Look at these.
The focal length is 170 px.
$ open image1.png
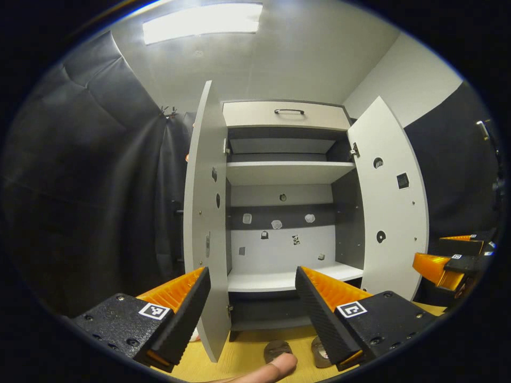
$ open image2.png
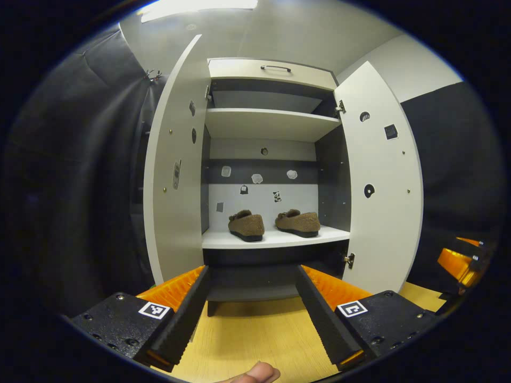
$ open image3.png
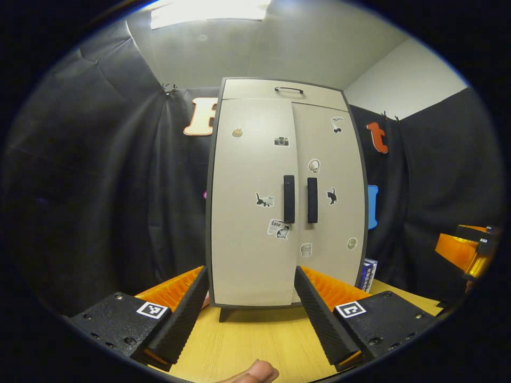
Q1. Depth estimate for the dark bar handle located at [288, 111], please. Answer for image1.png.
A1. About 582 millimetres from the camera.

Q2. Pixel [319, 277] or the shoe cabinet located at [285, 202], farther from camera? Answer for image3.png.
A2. The shoe cabinet located at [285, 202] is more distant.

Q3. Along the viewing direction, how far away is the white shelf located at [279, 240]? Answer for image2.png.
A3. 471 millimetres from the camera.

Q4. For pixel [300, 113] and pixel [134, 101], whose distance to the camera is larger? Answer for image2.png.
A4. Pixel [134, 101] is the more distant one.

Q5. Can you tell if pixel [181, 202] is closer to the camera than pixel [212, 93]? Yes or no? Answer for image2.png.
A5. yes

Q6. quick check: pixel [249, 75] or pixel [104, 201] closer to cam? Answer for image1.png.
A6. It's pixel [104, 201].

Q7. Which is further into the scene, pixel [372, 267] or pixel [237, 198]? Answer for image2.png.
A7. Pixel [237, 198] lies farther out.

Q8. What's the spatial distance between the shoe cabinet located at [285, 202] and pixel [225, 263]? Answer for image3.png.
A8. approx 260 millimetres

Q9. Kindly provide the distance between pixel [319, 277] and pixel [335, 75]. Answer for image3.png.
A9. They're about 2398 millimetres apart.

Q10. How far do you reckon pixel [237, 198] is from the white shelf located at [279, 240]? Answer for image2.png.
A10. Approximately 282 millimetres.

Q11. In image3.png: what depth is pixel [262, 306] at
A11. Approximately 419 millimetres.

